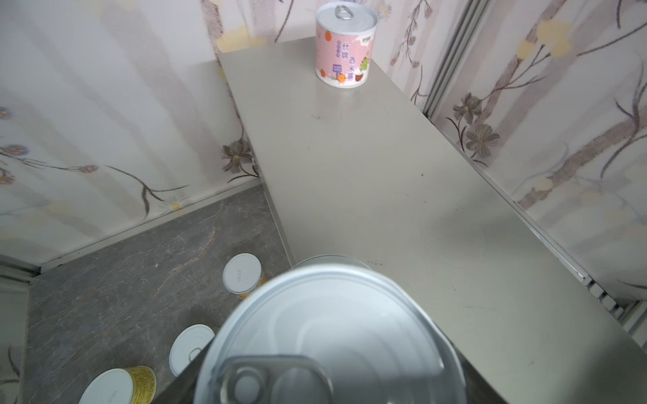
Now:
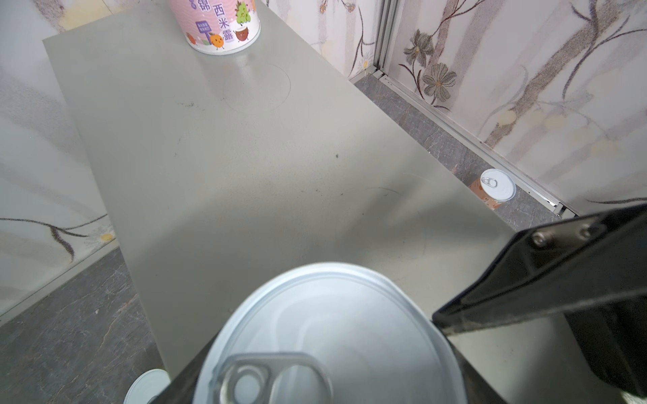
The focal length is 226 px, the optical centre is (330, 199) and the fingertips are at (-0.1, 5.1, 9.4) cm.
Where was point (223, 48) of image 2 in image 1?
[343, 83]
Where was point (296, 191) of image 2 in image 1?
[393, 191]
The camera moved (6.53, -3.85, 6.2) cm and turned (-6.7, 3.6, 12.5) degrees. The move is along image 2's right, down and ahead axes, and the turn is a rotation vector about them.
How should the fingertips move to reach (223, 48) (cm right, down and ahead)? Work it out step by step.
In image 1: (343, 83)
Lens distortion: small
Corrected for the turn = (343, 83) rotated by (6.7, -3.6, -12.5) degrees = (299, 49)
Shift in x = 299 − 223 = 76 px
Pixels from centre = 299 − 330 = -31 px
Depth = (focal length × move right − pixels from centre × move ahead) / shift = (226 × 6.53 − (-31) × 6.2) / 76 = (1475.78 − (-192.2)) / 76 = 1667.98 / 76 = 21.9 cm
Right of the camera ≈ -10.5 cm
Down from the camera ≈ -13.7 cm
From the fingertips = (right, down, depth) − fingertips = (-10.5, -13.7, 21.9) − (-0.1, 5.1, 9.4) = (-10.4, -18.8, 12.5) cm
Between the fingers? no
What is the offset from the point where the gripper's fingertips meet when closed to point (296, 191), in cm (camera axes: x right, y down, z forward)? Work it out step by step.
In image 1: (393, 191)
Lens distortion: small
Corrected for the turn = (393, 191) rotated by (6.7, -3.6, -12.5) degrees = (373, 153)
Shift in x = 373 − 296 = 77 px
Pixels from centre = 373 − 330 = 43 px
Depth = (focal length × move right − pixels from centre × move ahead) / shift = (226 × 6.53 − 43 × 6.2) / 77 = (1475.78 − 266.6) / 77 = 1209.18 / 77 = 15.7 cm
Right of the camera = (x − centre x) × depth / focal length = (296 − 330) × 15.7 / 226 = -2.4 cm
Down from the camera = (y − centre y) × depth / focal length = (191 − 199) × 15.7 / 226 = -0.6 cm
From the fingertips = (right, down, depth) − fingertips = (-2.4, -0.6, 15.7) − (-0.1, 5.1, 9.4) = (-2.3, -5.7, 6.3) cm
Between the fingers? no
